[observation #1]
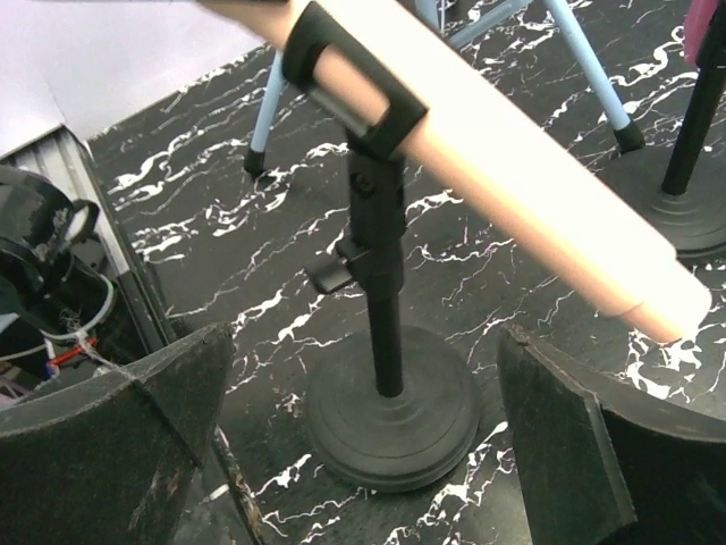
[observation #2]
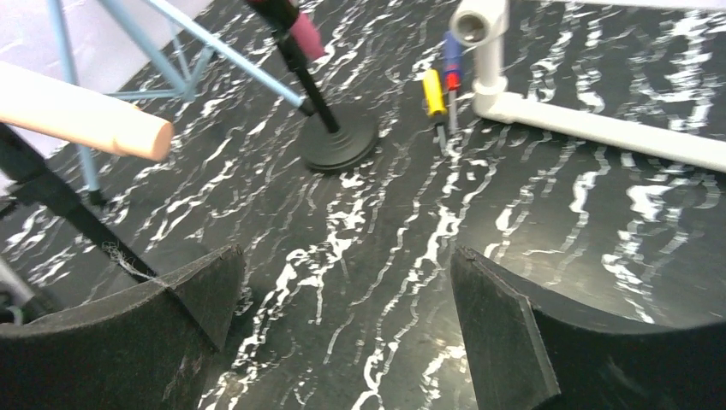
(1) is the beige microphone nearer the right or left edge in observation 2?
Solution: left
